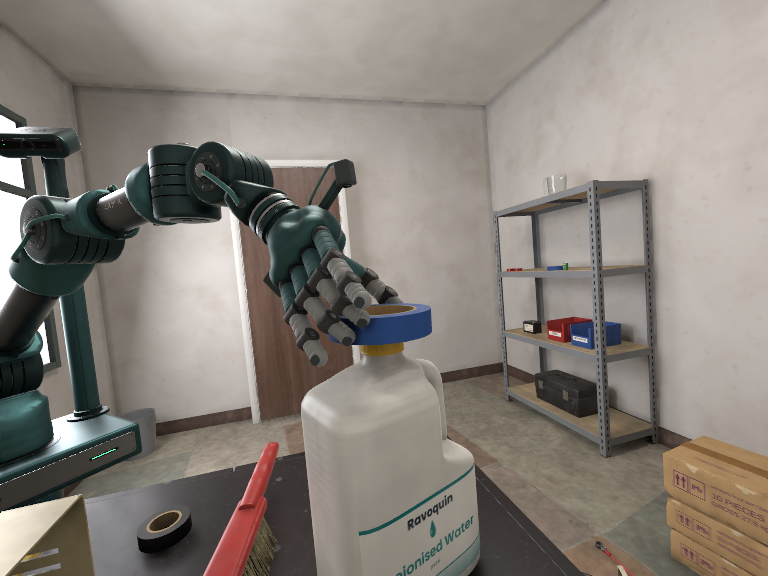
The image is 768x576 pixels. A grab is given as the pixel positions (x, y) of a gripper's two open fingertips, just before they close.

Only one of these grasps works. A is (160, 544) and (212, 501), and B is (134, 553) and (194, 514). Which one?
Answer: B

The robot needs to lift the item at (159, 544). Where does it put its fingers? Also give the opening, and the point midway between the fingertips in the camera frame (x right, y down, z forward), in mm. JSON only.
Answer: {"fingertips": [[128, 548], [200, 516]], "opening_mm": 83, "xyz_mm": [-298, 333, 464]}

